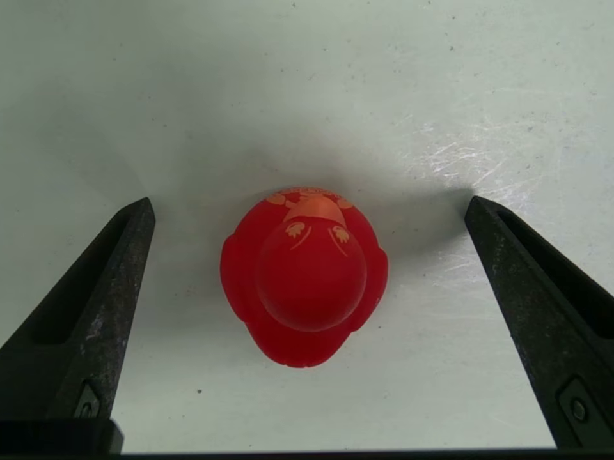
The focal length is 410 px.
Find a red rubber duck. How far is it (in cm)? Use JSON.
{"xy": [303, 260], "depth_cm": 8.6}
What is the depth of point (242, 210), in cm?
12.4
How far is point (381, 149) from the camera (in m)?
0.117
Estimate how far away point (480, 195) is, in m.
0.122
